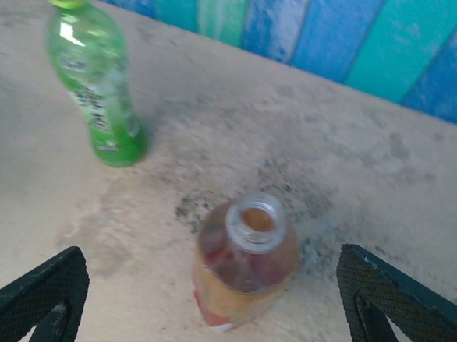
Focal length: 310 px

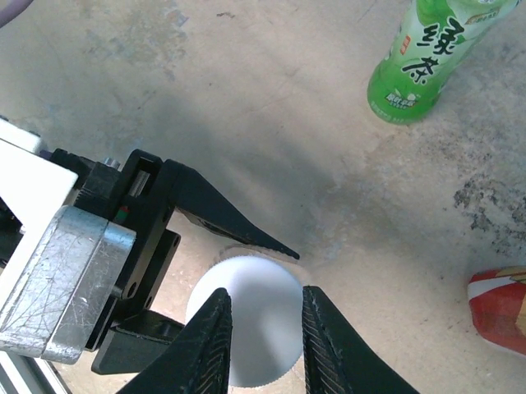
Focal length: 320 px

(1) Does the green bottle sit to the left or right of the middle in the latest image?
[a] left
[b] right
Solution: b
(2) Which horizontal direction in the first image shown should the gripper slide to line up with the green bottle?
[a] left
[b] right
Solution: a
